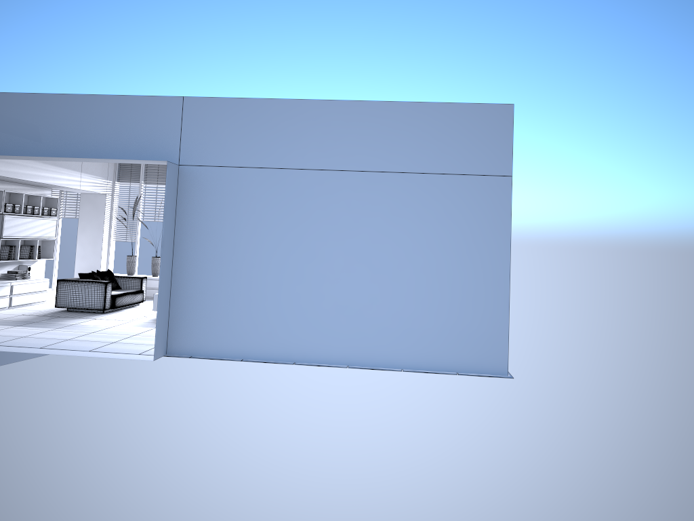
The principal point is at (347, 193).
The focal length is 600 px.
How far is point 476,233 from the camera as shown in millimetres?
6759

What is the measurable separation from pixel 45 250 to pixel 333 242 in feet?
25.6

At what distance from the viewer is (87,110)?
23.9ft

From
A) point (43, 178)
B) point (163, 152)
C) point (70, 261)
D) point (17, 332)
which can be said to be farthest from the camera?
point (70, 261)

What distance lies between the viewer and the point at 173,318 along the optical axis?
275 inches

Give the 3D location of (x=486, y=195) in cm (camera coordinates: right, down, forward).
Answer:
(159, 2, 679)

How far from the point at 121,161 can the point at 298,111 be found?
2167 mm

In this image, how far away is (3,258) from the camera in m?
10.7

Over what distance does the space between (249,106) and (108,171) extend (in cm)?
758

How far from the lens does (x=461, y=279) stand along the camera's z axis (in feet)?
22.1

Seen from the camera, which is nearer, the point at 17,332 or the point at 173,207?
the point at 173,207

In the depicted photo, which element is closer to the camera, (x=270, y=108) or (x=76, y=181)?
(x=270, y=108)

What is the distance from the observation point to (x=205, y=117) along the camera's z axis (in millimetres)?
7147

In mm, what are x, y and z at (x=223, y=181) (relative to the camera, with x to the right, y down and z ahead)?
(-1454, -148, 7061)

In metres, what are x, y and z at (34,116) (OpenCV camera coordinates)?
(-3.83, -0.95, 7.34)

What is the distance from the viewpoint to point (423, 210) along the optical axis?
22.4 feet

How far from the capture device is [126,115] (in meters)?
7.23

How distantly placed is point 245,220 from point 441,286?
2384 mm

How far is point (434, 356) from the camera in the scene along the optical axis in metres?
6.69

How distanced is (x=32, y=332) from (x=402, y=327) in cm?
506

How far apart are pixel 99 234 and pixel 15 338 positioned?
19.7 ft

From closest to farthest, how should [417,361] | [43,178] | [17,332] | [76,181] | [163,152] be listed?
[417,361] < [163,152] < [17,332] < [43,178] < [76,181]

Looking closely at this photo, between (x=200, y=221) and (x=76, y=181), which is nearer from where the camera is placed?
(x=200, y=221)
